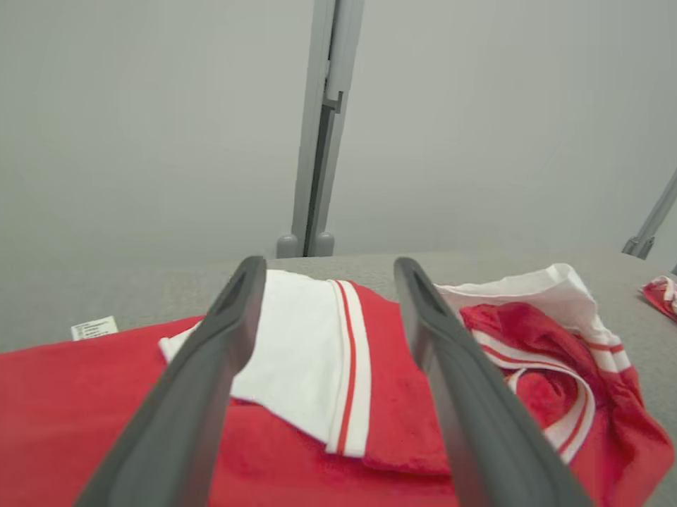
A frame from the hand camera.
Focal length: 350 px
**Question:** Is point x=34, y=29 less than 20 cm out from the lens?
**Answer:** no

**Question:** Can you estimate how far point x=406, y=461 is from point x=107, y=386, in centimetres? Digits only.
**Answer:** 16.1

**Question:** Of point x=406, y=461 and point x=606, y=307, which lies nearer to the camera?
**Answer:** point x=406, y=461

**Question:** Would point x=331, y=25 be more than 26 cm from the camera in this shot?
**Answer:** yes

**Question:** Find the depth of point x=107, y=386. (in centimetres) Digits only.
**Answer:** 18.6

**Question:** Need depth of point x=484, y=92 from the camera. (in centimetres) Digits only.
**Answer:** 63.3

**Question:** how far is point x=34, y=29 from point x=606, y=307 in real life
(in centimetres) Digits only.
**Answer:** 71.3

